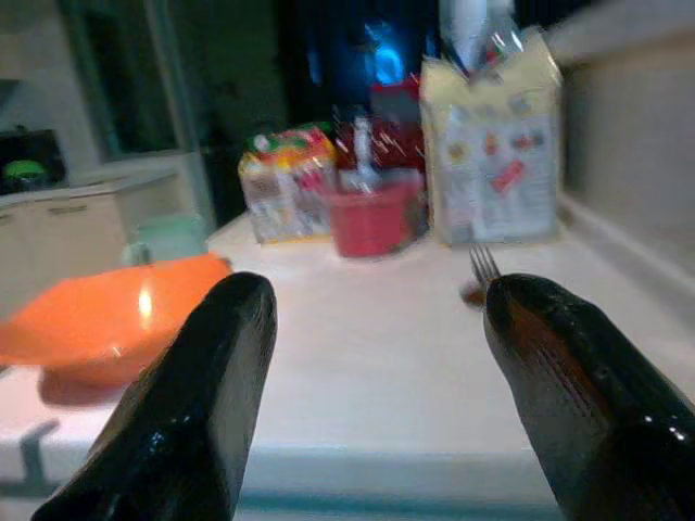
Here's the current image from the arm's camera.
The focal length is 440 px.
Along the camera's viewing axis, the spot at pixel (x=253, y=351) is 8.2cm out.
The distance from the camera to the spot at pixel (x=394, y=411) is 27.6cm.
The spot at pixel (x=351, y=255) has a depth from the camera of 56.7cm.
For the spot at pixel (x=337, y=119) versus the spot at pixel (x=626, y=384), closer to the camera is the spot at pixel (x=626, y=384).
Of the pair the spot at pixel (x=530, y=89) and the spot at pixel (x=316, y=410), the one farther out is the spot at pixel (x=530, y=89).
